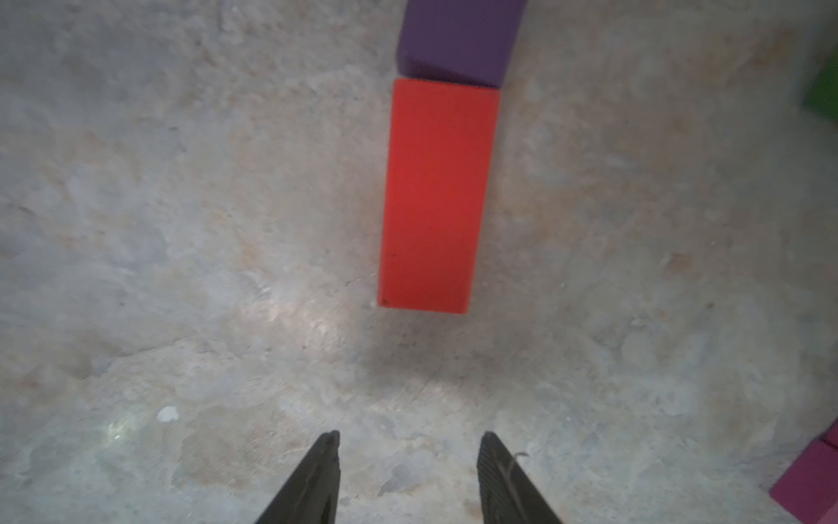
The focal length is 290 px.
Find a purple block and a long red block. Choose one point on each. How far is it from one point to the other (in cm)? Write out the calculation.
Purple block: pixel (458, 35), depth ~ 7.7 cm
Long red block: pixel (443, 121), depth ~ 8.1 cm
Gap in the image plane ~ 2.0 cm
Depth gap = 8.1 - 7.7 = 0.4 cm
Straight-line distance = sqrt(gap in the image plane**2 + depth gap**2) = sqrt(2.0**2 + 0.4**2) = 2.0 cm
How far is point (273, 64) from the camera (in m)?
0.094
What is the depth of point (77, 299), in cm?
11.1
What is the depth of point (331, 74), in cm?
9.4
